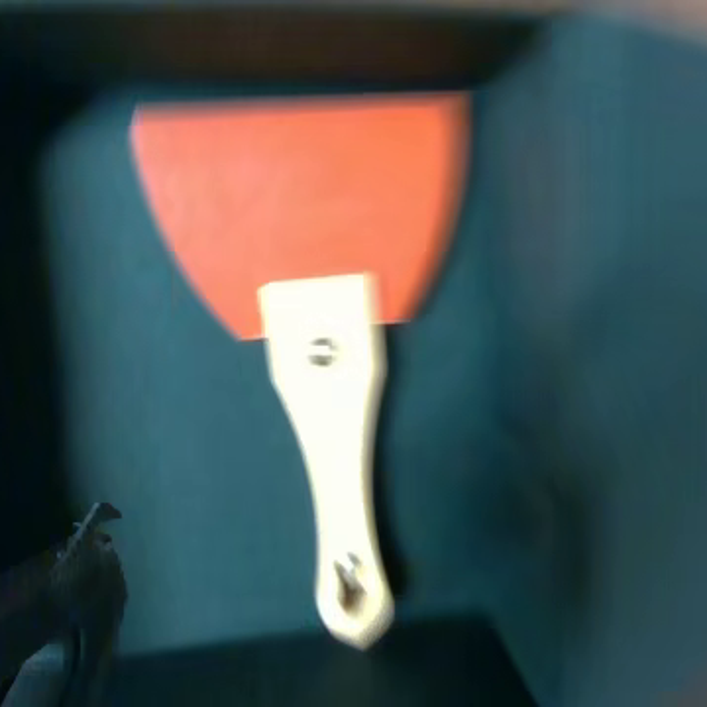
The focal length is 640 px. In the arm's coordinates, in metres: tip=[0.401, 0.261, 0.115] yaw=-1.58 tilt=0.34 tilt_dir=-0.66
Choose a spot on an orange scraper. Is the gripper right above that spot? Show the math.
Orange scraper: at (301, 187)
Where the gripper would land: (348, 410)
Offset right in the image ~ -0.014 m
Offset up in the image ~ 0.068 m
Image right, in the arm's axes = (cos(yaw), sin(yaw)) = (cos(-1.58), sin(-1.58)) = (-0.009, -1.000)
Image up, in the arm's axes = (-sin(yaw), cos(yaw)) = (1.000, -0.009)
Move = offset right * image right + offset up * image up = -0.014 * (-0.009, -1.000) + 0.068 * (1.000, -0.009) = (0.068, 0.013) m
Target = tip + move = (0.401, 0.261) + (0.068, 0.013) = (0.469, 0.274) m
Length of the move = sqrt(0.068**2 + 0.013**2) = 0.069 m
Lined up (within 0.02 m)? 0.069 >= 0.02, so no
